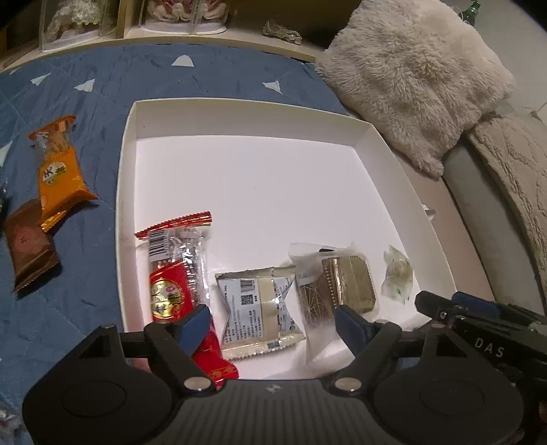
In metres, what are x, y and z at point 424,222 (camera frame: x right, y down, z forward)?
(0.191, -0.034, 0.277)

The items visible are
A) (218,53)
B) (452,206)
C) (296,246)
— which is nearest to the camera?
(296,246)

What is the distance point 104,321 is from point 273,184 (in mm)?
213

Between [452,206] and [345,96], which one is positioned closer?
[345,96]

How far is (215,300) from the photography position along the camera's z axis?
7.83 inches

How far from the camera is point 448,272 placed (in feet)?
0.82

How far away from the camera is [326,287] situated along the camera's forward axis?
20.2cm

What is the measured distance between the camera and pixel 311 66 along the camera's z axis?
16.89 inches

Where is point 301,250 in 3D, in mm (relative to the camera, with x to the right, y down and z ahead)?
(25, 0, 220)

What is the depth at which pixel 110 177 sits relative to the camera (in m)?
0.21

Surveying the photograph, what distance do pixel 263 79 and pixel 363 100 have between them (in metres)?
0.20

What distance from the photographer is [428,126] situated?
1.240 feet

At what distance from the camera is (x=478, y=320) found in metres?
0.12

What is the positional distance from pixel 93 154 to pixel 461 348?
1.047 ft

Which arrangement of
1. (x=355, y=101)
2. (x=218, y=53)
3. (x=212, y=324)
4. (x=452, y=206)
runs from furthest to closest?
1. (x=452, y=206)
2. (x=355, y=101)
3. (x=218, y=53)
4. (x=212, y=324)

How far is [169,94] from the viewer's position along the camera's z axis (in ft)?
0.90

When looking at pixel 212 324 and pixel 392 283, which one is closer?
pixel 212 324

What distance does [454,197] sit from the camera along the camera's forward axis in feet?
1.60

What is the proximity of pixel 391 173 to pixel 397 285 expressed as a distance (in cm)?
15.5

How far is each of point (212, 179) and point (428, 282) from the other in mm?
282

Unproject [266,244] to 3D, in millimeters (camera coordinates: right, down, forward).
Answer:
(-5, -5, 237)

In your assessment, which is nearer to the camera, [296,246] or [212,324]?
[212,324]

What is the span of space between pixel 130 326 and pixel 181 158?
181 millimetres
